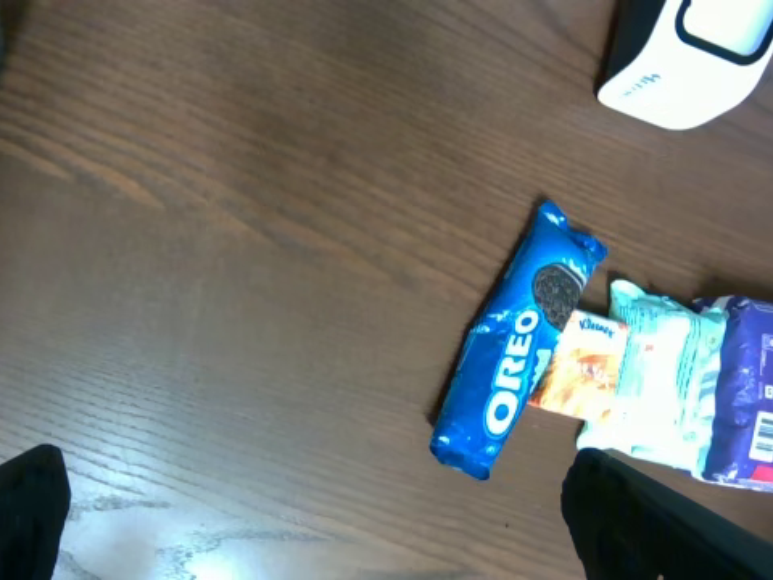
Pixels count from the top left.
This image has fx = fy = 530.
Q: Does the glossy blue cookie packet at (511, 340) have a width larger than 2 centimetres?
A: Yes
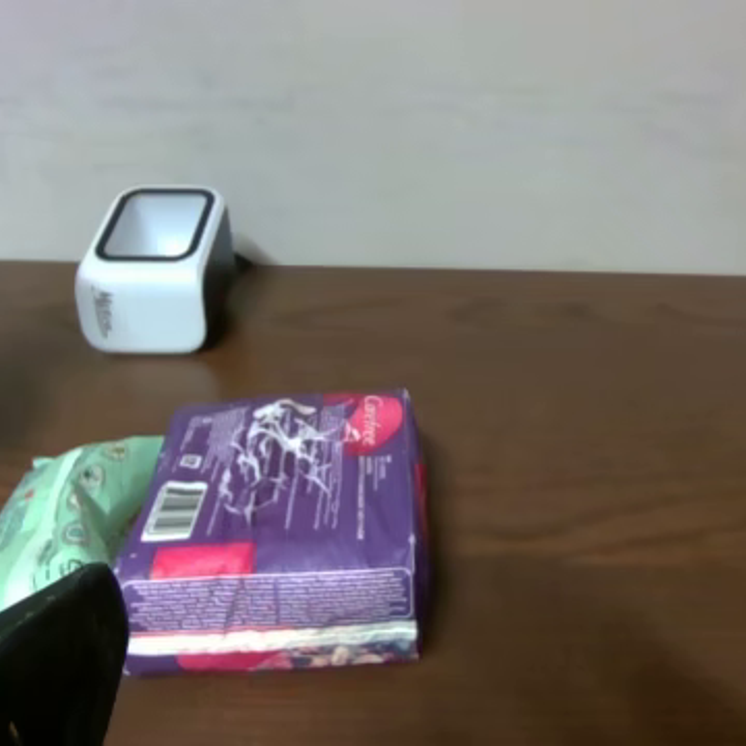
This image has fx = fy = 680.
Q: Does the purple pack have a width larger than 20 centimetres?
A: No
